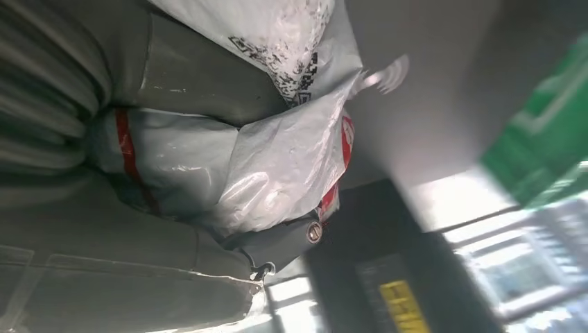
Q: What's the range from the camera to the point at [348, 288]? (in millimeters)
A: about 312 millimeters
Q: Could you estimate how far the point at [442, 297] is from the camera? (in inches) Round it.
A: about 12 inches
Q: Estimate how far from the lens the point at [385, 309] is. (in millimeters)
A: about 300 millimeters
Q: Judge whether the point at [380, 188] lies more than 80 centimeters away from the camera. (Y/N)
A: N
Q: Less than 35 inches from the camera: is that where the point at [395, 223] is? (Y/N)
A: Y
